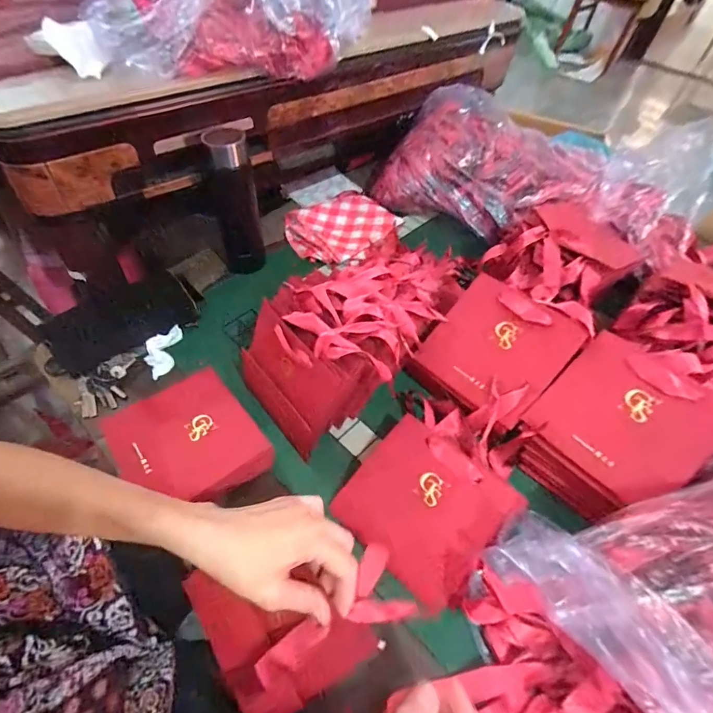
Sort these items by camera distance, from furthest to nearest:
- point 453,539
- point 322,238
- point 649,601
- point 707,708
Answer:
point 322,238 > point 453,539 > point 649,601 > point 707,708

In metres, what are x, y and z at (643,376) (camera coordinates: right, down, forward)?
(0.293, 0.019, 0.455)

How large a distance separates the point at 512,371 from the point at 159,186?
1.676ft

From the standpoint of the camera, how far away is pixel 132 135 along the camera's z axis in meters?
0.464

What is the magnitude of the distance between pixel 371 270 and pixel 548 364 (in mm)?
225

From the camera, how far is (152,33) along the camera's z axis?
0.434 m

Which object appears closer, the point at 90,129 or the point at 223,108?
the point at 90,129

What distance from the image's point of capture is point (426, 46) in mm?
679

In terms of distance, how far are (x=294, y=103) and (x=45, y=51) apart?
0.322m

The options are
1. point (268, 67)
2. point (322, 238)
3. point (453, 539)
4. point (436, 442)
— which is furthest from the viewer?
point (322, 238)

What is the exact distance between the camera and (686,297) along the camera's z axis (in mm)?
531

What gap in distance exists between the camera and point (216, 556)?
0.964ft

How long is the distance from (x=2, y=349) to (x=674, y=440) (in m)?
1.421

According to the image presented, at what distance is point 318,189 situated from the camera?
819 mm

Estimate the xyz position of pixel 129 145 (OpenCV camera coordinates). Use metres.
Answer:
(-0.279, -0.259, 0.468)

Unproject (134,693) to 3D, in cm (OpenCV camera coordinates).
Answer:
(-22.5, 33.6, 40.6)

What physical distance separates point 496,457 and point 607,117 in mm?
2490

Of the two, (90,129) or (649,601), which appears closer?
(649,601)

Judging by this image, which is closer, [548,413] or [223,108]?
[548,413]

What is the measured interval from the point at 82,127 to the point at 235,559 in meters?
0.489

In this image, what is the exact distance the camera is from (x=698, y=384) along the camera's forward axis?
1.434ft

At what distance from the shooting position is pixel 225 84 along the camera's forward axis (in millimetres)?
507

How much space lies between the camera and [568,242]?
0.586 metres
